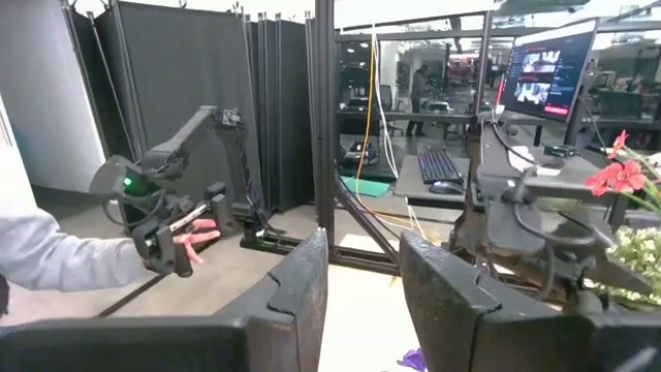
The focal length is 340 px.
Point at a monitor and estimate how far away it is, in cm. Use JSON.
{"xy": [549, 52], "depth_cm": 117.6}
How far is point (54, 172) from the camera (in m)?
3.44
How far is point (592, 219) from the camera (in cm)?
38.1
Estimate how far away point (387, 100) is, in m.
3.72
